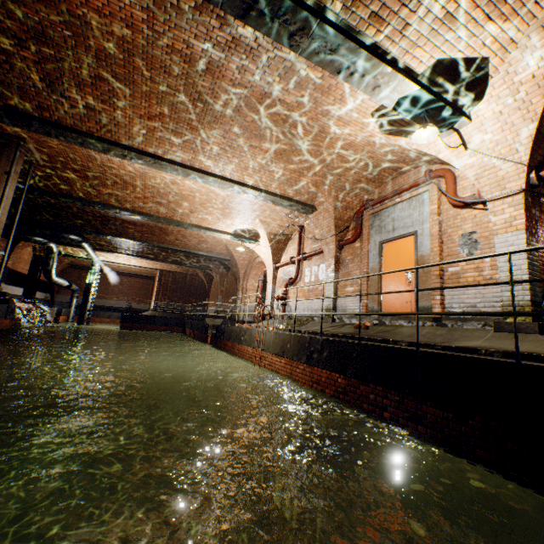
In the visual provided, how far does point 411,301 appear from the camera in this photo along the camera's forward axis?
686 cm

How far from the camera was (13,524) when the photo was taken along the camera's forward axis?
689 centimetres

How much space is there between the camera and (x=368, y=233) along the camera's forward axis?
8539 mm

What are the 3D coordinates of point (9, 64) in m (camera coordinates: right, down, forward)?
(-5.13, -4.06, 5.32)

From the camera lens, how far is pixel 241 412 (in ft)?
32.1

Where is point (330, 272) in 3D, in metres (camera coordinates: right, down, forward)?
(2.10, 0.02, 9.83)

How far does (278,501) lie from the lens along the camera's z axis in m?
6.84

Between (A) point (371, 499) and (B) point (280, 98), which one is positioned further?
(B) point (280, 98)

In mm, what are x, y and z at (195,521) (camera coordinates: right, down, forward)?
(-1987, 6517, 7105)

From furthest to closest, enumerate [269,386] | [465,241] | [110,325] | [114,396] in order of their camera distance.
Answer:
[110,325], [114,396], [269,386], [465,241]

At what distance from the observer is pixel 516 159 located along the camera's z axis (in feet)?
16.3

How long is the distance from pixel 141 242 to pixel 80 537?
13.0m

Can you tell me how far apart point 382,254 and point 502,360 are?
507 centimetres

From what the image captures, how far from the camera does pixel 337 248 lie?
9.73 meters

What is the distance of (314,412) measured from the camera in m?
6.14

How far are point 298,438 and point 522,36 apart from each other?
27.7 ft

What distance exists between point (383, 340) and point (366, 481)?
2.51 metres

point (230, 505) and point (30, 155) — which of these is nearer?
point (230, 505)

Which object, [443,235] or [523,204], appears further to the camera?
[443,235]

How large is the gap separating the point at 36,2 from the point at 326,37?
15.0ft

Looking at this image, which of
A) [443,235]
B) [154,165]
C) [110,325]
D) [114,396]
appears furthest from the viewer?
[110,325]

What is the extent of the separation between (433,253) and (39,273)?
95.7 feet

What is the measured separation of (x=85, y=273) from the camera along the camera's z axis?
103 feet
